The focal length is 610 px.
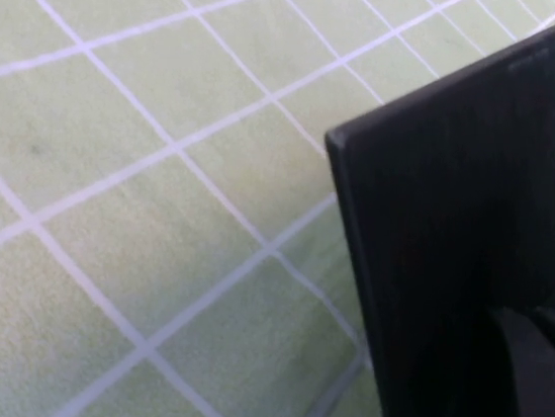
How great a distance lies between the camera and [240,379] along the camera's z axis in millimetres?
144

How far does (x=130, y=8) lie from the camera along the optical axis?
0.196 metres

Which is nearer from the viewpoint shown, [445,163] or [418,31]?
[445,163]

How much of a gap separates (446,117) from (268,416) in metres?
0.085

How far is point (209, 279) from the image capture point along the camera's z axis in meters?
0.156

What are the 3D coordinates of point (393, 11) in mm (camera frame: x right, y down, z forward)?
(53, -90, 282)

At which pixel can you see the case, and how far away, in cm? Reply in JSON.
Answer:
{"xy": [475, 197], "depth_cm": 10.1}

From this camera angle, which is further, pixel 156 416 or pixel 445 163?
pixel 156 416

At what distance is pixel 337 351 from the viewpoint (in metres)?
0.161

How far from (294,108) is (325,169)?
0.082ft

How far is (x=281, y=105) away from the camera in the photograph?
20.7cm

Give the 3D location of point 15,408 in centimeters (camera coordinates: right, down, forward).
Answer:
(-5.1, 3.9, 11.9)

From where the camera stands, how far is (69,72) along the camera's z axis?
170 mm

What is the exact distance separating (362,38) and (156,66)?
10.2 cm

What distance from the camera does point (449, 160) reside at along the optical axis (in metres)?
0.093

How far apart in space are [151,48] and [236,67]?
2.9cm

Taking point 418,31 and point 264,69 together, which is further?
point 418,31

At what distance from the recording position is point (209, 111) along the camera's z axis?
0.619ft
